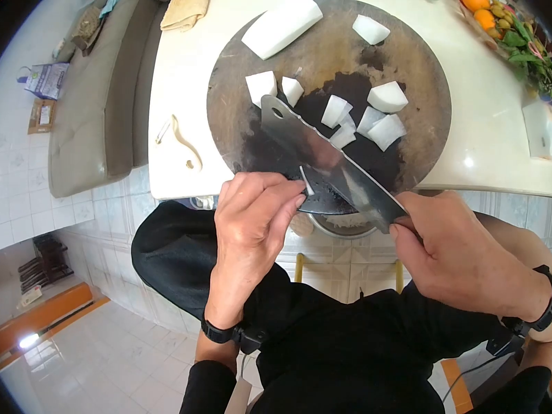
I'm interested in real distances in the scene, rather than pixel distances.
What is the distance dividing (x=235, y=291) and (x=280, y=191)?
114 mm

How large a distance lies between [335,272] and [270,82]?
70.4cm

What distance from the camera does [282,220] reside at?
209 mm

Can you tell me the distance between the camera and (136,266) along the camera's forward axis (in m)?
0.272

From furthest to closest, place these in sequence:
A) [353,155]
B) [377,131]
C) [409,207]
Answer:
[353,155]
[377,131]
[409,207]

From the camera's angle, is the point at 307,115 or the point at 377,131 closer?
the point at 377,131

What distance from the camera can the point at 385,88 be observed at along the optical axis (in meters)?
0.159

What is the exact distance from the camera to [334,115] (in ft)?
0.668

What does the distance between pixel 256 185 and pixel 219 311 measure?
153 mm

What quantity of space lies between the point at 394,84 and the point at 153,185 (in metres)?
0.397

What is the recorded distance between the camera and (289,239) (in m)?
0.775

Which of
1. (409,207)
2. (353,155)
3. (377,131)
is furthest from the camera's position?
(353,155)

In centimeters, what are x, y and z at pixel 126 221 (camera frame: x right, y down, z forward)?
(-89.9, 7.4, 104.3)

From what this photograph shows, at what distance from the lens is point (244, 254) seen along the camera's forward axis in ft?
0.604

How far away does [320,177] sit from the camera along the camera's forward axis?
226 millimetres

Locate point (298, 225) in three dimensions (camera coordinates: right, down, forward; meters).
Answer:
(0.080, 0.066, 0.754)

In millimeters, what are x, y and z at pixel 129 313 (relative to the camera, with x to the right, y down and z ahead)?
(-1228, 856, 1285)

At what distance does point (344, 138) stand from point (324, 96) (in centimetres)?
5.6

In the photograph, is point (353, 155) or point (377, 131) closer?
point (377, 131)

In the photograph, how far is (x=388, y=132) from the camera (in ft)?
0.623

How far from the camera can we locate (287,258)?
77.0 centimetres

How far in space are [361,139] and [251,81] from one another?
0.134 metres
